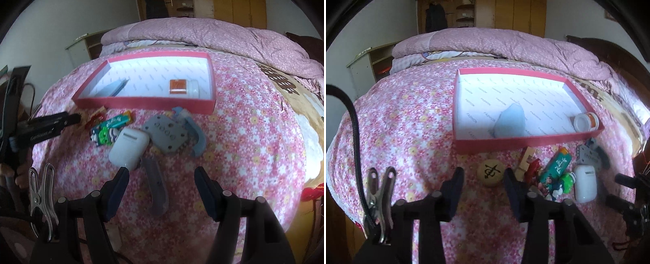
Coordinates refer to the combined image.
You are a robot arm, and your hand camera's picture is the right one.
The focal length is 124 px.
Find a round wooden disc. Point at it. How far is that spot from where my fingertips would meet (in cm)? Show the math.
Where the fingertips would meet: pixel (482, 171), depth: about 13.1 cm
Round wooden disc: pixel (491, 175), depth: about 12.8 cm
Ahead = object depth - fingertip depth = 12.8 - 13.1 = -0.3 cm
Right of the fingertips: about 0.9 cm
Down from the fingertips: about 0.4 cm
Straight-line distance = sqrt(ahead^2 + right^2 + down^2) = sqrt((-0.3)^2 + 0.9^2 + 0.4^2) = 1.0 cm
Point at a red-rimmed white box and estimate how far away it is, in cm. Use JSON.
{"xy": [467, 114], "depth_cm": 18.7}
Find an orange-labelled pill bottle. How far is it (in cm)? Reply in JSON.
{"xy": [586, 123], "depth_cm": 15.5}
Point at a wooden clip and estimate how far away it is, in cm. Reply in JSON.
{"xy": [525, 162], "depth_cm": 13.9}
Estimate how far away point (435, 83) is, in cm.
24.0
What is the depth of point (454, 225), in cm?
10.5
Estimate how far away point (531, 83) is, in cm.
25.6
